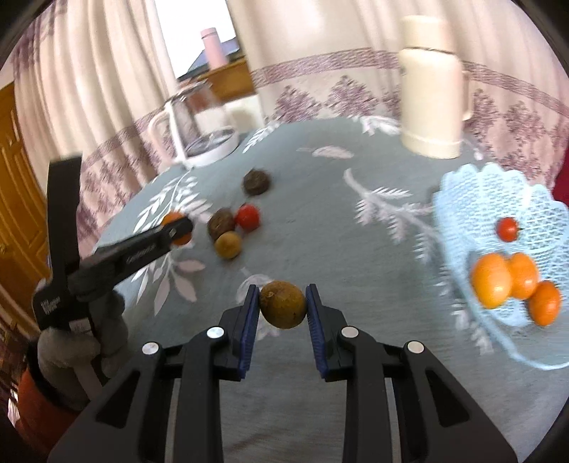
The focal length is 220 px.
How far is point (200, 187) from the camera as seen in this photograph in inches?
14.80

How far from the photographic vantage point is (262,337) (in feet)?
0.514

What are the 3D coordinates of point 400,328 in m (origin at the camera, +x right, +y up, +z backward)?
(0.086, -0.069, -0.132)

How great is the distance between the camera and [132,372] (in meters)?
0.048

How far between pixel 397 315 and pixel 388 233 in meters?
0.087

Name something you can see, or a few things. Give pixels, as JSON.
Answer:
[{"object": "basket", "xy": [498, 199]}]

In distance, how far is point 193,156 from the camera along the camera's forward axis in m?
0.451

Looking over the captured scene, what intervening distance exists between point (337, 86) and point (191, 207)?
1.534 ft

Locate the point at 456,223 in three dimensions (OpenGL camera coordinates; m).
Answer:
(0.163, 0.010, -0.157)

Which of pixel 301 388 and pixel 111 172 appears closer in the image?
pixel 301 388

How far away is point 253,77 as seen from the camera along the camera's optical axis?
457 millimetres

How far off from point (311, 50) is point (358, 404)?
631 millimetres

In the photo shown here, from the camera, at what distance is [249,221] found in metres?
0.245

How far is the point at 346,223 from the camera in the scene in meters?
0.223

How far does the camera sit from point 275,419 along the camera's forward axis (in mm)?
106

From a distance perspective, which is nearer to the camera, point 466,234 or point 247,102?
point 466,234

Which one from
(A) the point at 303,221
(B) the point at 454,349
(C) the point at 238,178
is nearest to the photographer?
(B) the point at 454,349

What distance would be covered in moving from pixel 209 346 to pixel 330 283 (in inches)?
5.11
